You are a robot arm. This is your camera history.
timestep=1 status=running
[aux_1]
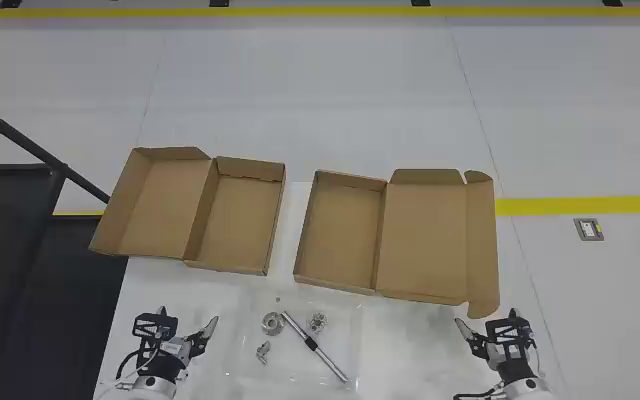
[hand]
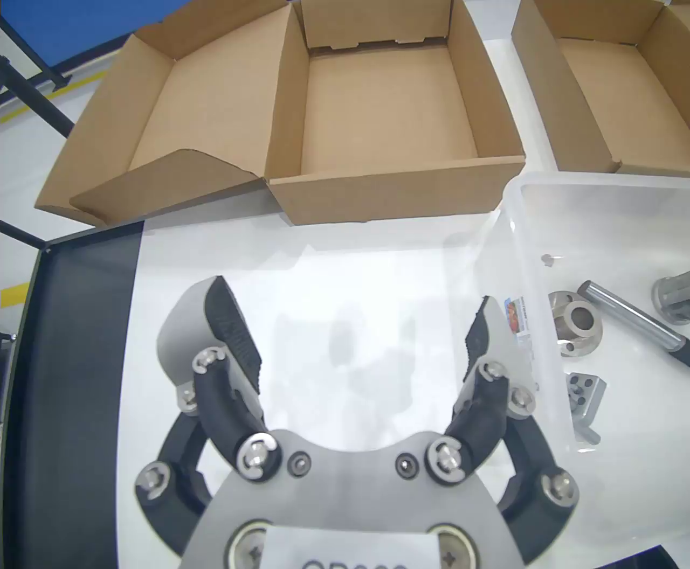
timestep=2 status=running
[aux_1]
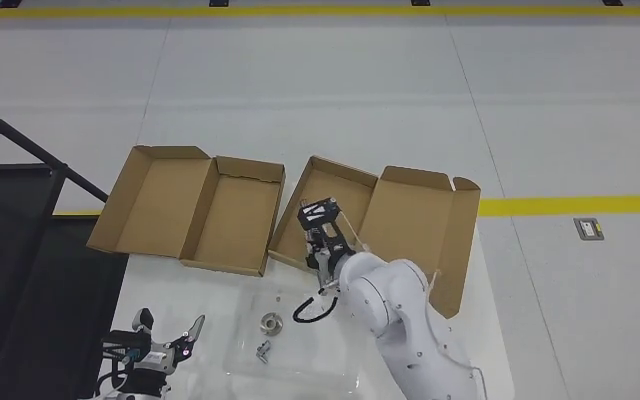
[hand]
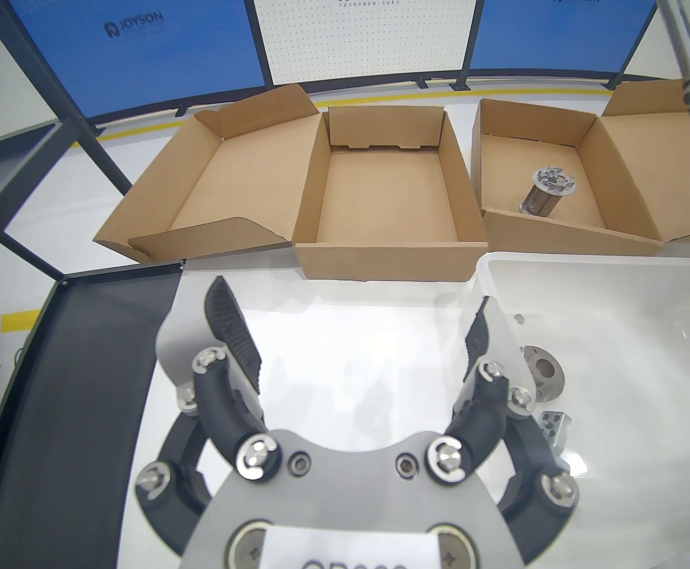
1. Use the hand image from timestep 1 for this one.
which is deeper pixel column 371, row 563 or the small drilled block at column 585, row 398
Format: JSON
{"value": "small drilled block at column 585, row 398"}
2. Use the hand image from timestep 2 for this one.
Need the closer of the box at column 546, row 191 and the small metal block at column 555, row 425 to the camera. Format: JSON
{"value": "small metal block"}
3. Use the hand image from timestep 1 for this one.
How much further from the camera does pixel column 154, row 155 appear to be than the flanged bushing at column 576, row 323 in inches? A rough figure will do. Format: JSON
{"value_in": 3}
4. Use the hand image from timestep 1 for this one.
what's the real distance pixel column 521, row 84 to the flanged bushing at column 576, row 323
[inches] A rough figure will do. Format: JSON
{"value_in": 12}
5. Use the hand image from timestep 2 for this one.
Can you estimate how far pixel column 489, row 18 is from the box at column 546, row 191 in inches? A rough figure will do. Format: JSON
{"value_in": 79}
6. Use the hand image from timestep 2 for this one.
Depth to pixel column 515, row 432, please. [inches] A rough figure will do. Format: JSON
{"value_in": 3}
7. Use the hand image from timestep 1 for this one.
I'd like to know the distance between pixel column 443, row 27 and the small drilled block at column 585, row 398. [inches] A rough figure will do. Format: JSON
{"value_in": 18}
